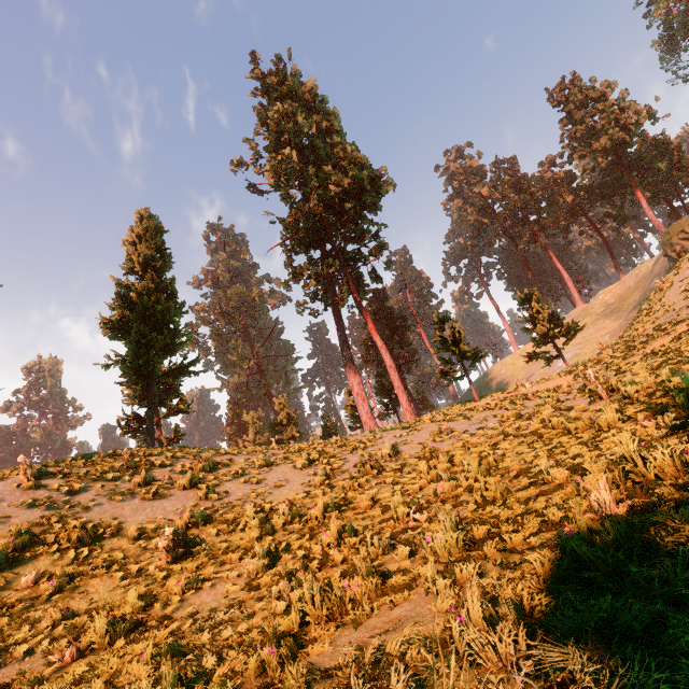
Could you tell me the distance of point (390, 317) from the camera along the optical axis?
162 ft

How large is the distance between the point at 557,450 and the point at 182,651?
21.5 feet

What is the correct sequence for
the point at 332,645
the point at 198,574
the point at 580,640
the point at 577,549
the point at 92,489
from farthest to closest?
the point at 92,489, the point at 198,574, the point at 332,645, the point at 577,549, the point at 580,640

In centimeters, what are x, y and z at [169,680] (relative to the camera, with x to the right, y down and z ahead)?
(-146, 281, 288)

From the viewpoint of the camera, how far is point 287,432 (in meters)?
34.2

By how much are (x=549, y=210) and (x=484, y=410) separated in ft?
192

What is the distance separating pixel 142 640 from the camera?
4406 mm

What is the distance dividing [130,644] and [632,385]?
34.4 feet

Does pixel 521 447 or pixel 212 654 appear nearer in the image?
pixel 212 654

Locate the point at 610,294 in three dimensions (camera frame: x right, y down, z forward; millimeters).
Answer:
(34515, -6485, 44625)

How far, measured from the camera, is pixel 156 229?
2298cm

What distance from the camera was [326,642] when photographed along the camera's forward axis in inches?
116

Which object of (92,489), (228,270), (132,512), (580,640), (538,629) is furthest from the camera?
(228,270)

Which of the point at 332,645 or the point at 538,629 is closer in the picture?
the point at 538,629

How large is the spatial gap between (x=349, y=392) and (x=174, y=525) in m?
27.8

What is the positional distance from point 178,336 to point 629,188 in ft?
233

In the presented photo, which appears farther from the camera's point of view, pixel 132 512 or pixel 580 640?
pixel 132 512

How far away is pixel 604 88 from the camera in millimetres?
47094

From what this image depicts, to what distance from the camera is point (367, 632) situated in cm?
300

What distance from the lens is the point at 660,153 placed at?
5116 cm

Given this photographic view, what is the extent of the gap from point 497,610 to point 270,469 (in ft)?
35.3

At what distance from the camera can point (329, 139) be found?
3291cm

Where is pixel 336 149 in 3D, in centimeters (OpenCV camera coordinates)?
(-77, -1852, 3266)
